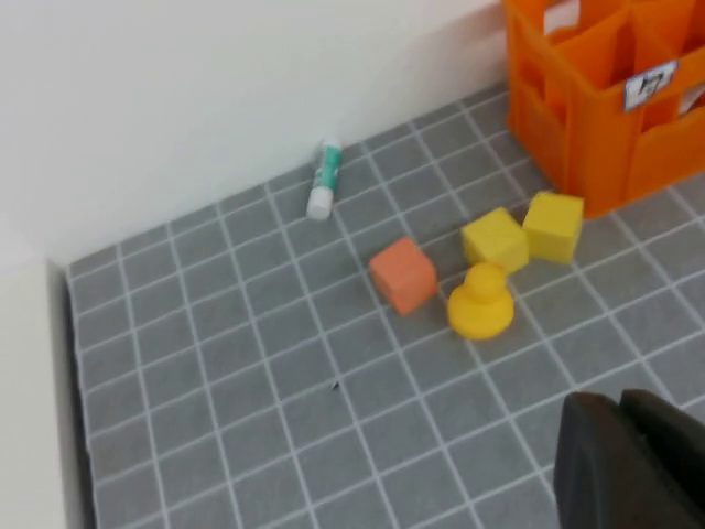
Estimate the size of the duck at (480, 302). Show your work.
Real size ≈ 5.6 cm
Opposite edges: (480, 262), (480, 339)
Apparent size = 339 − 262 = 77 px
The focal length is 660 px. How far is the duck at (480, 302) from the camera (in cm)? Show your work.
Distance = focal length × real size / apparent size = 660 × 5.6 / 77 = 48.0 cm
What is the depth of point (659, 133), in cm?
46.4
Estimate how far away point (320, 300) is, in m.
0.543
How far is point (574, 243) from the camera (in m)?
0.497
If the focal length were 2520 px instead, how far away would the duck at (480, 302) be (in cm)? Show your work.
Distance = focal length × real size / apparent size = 2520 × 5.6 / 77 = 183.3 cm
